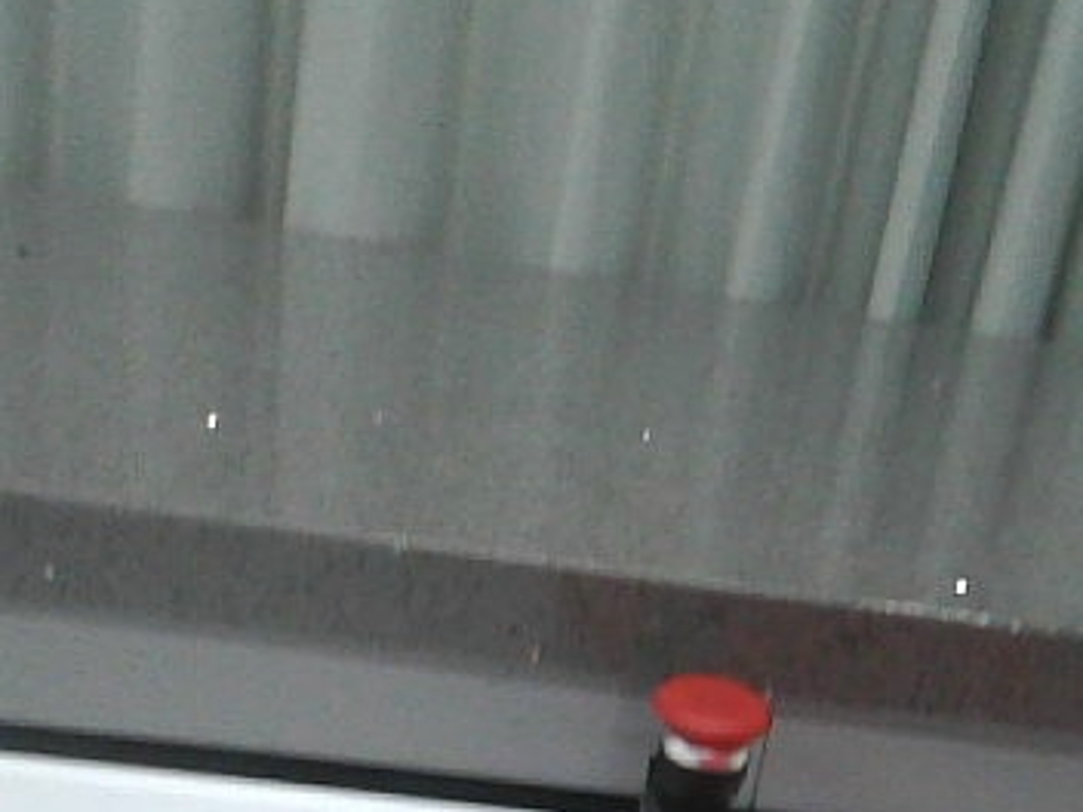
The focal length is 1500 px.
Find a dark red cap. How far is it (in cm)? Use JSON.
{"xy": [709, 712], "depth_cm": 47.5}
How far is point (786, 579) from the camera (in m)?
0.541
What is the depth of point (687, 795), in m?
0.480
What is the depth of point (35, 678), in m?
0.537
